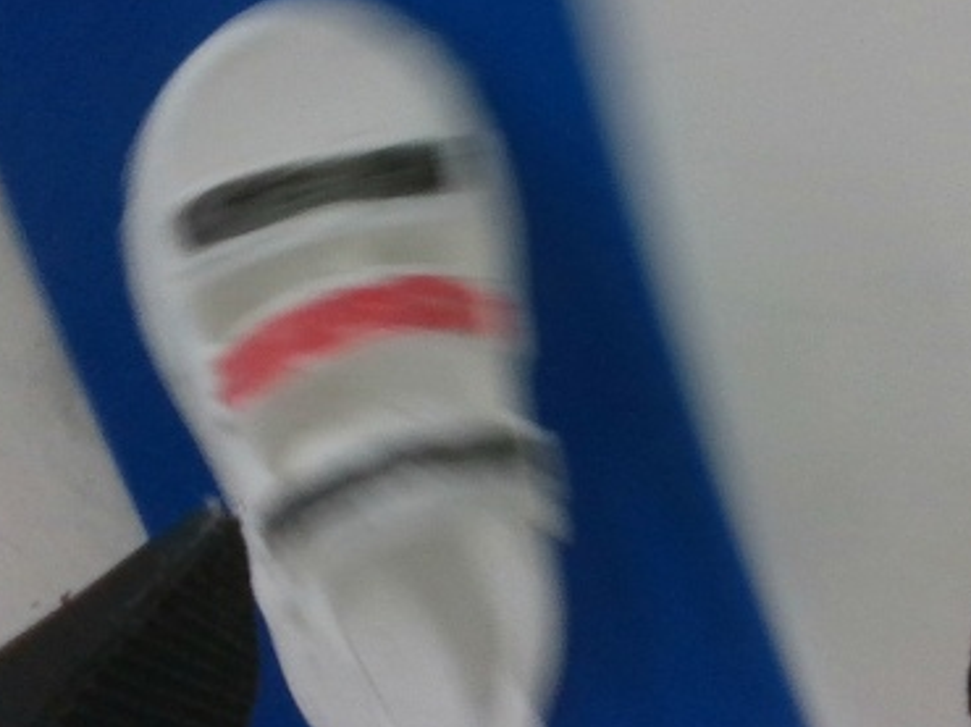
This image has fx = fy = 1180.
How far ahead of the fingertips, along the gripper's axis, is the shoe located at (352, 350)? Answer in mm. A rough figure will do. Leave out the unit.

42

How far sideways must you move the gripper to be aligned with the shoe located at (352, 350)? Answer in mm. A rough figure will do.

left: 31

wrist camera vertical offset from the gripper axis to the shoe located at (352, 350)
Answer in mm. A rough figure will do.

up: 12

